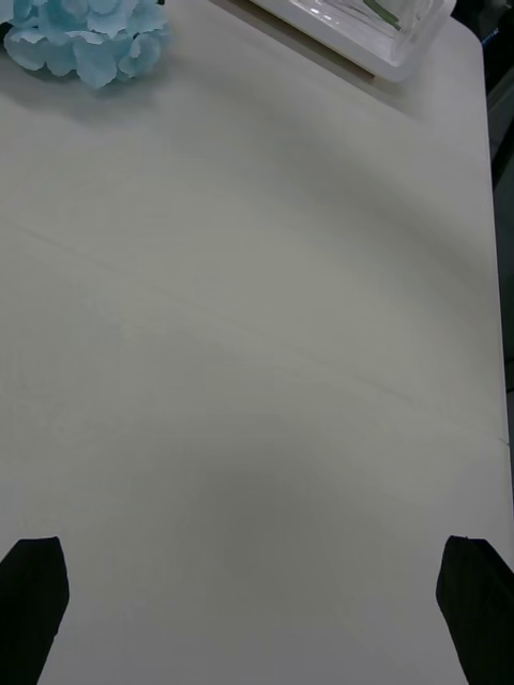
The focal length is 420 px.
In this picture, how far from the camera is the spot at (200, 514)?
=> about 0.272 meters
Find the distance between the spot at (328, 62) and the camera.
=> about 0.579 meters
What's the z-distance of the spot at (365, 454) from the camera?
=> about 0.334 meters
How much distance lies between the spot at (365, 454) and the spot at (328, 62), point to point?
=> about 0.539 meters
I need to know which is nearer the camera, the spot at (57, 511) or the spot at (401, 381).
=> the spot at (57, 511)
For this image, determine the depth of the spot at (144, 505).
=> about 0.263 meters
